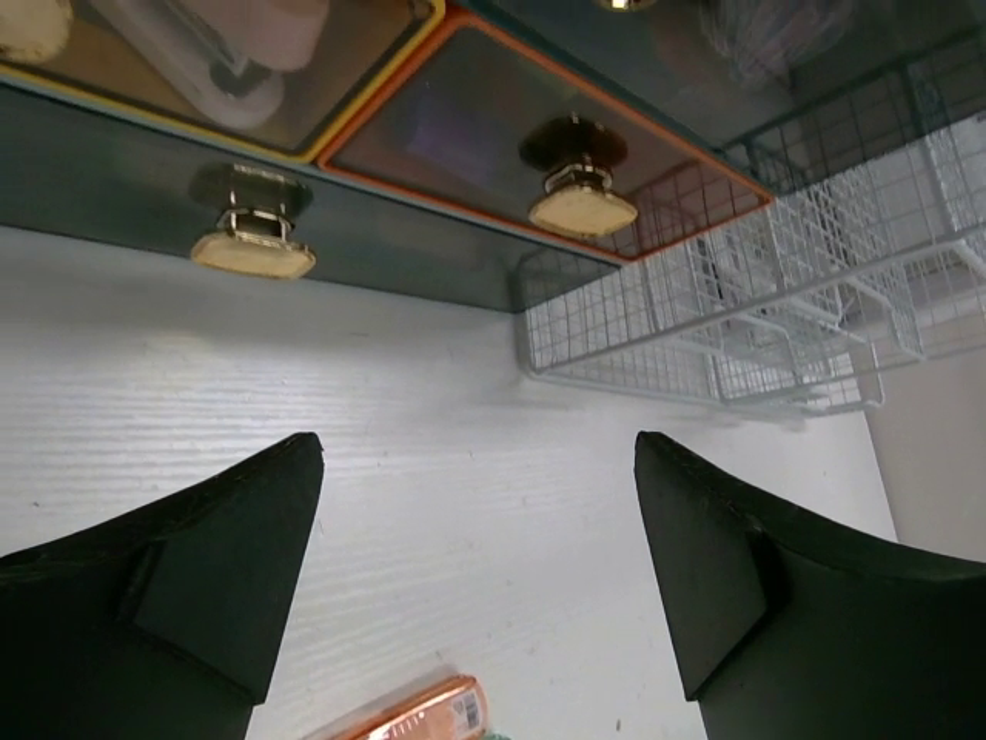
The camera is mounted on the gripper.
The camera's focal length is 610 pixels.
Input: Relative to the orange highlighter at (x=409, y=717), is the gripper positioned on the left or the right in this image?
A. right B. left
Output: A
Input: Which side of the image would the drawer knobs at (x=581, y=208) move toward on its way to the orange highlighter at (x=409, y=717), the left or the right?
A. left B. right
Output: A
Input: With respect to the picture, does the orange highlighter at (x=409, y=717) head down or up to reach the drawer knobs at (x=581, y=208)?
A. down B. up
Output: B
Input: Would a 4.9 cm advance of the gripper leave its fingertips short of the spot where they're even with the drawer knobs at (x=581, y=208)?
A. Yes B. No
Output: A
